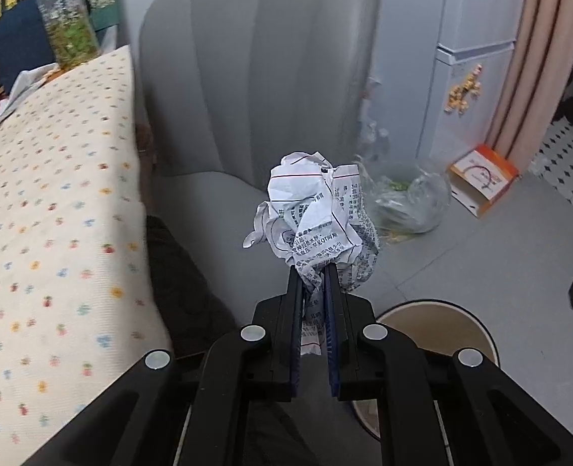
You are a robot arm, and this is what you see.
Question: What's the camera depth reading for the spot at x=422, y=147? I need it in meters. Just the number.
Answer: 0.899

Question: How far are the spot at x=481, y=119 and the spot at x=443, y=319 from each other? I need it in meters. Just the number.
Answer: 0.863

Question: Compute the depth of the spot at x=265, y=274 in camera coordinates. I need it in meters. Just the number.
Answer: 0.482

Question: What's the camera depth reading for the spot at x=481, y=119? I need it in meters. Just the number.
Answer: 0.923

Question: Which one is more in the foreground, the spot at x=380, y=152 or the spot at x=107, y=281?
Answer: spot at x=107, y=281

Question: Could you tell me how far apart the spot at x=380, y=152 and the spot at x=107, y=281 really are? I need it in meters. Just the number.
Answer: 1.010

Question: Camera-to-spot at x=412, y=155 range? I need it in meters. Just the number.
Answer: 0.959

